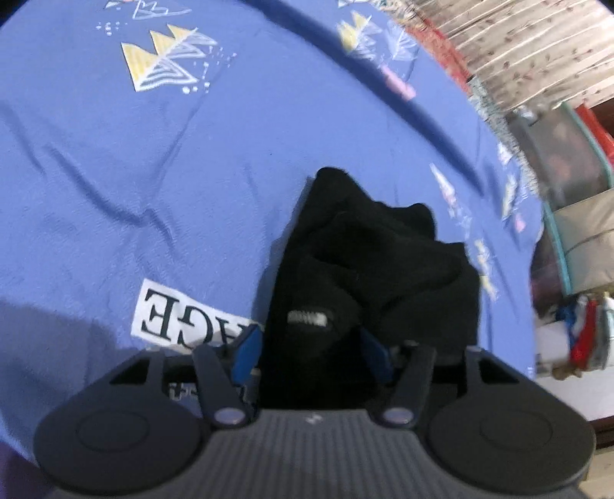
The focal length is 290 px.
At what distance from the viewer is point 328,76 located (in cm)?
34.9

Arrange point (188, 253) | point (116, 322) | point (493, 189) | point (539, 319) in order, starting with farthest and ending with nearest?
point (539, 319)
point (493, 189)
point (188, 253)
point (116, 322)

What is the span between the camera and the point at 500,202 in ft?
2.074

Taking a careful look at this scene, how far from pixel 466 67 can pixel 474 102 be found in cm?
25.3

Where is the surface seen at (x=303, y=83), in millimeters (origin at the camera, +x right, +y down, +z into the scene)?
(-14, -224, 305)

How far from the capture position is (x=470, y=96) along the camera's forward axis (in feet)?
1.738

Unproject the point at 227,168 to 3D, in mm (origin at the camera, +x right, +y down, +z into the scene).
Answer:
(-66, -72, 201)

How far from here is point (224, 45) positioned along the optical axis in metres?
0.240

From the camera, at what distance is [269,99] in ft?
0.843

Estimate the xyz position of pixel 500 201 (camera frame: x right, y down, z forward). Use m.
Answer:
(0.495, -0.166, 0.632)

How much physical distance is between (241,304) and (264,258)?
38 millimetres

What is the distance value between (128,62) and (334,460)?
285 millimetres

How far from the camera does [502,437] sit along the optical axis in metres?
0.046

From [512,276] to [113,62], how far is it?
0.815 m

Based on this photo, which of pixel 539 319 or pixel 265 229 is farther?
pixel 539 319

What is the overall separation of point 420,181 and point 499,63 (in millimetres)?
1170

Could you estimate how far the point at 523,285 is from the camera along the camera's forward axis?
64.4 centimetres

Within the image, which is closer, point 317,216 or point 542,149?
point 317,216

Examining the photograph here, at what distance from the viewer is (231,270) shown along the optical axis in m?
0.180

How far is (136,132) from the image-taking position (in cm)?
15.6

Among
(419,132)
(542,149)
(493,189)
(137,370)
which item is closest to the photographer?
(137,370)

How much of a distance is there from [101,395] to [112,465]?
27 mm

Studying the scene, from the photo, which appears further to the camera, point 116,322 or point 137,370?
point 116,322
